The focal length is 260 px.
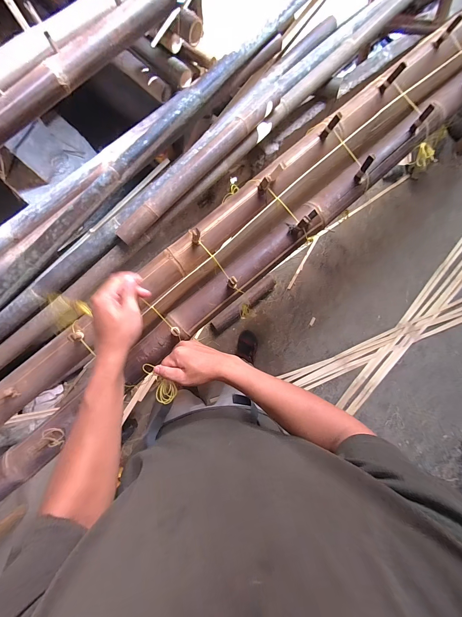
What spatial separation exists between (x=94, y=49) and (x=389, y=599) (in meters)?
0.97

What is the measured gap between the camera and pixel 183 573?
19.1 cm

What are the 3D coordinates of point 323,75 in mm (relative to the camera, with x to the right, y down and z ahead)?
(403, -1010, 1119)

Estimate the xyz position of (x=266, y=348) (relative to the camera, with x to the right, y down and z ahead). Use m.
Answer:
(0.203, 0.227, 1.479)

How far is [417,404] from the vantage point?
5.007 feet

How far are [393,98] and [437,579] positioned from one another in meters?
0.80

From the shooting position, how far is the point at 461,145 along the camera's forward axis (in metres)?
1.61

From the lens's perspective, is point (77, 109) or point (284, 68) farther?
point (77, 109)

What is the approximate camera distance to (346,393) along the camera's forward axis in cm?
151.1

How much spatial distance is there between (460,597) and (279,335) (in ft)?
4.34

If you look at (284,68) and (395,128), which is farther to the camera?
(284,68)

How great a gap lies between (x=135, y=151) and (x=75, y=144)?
803 mm

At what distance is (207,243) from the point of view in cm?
54.3

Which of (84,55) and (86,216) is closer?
(84,55)

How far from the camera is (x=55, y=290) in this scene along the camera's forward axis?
990 mm

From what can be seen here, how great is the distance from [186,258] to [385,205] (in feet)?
5.18

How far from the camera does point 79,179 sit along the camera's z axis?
1095 millimetres

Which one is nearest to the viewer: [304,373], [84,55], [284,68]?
[84,55]

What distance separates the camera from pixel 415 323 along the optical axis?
1.55 metres

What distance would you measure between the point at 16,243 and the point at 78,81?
29.96 inches

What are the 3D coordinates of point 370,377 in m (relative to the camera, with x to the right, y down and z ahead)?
(0.810, 0.400, 1.494)

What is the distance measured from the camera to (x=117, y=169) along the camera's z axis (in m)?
1.01

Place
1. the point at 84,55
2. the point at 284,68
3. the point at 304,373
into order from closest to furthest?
the point at 84,55
the point at 284,68
the point at 304,373
